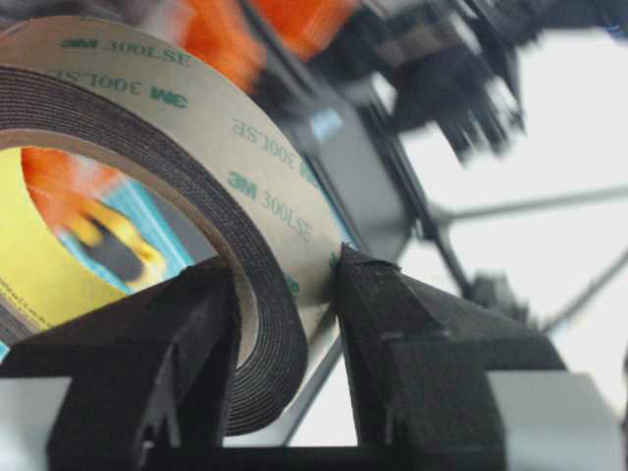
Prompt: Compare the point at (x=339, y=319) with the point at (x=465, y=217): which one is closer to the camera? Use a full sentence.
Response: Comparing the point at (x=339, y=319) and the point at (x=465, y=217), the smaller distance from the camera belongs to the point at (x=339, y=319).

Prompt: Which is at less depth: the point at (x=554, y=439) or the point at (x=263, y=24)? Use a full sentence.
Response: Of the point at (x=554, y=439) and the point at (x=263, y=24), the one in front from the camera's view is the point at (x=554, y=439).

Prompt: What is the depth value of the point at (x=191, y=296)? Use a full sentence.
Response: The camera is separated from the point at (x=191, y=296) by 112mm.

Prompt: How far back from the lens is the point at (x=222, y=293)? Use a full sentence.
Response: The distance from the camera to the point at (x=222, y=293) is 129mm.

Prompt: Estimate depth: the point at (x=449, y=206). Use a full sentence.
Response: The photo places the point at (x=449, y=206) at a depth of 882mm.

